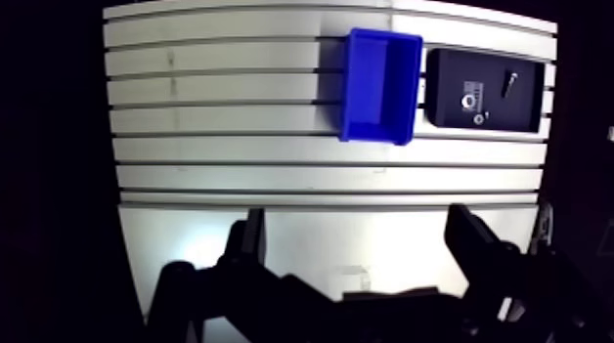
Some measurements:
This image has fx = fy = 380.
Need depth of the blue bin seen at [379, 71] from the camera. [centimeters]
56.4

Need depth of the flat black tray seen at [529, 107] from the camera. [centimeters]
57.8

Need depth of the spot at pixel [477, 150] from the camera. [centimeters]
61.0

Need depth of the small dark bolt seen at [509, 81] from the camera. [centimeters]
56.0

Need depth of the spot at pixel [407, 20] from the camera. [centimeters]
54.1

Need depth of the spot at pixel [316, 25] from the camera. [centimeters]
54.4

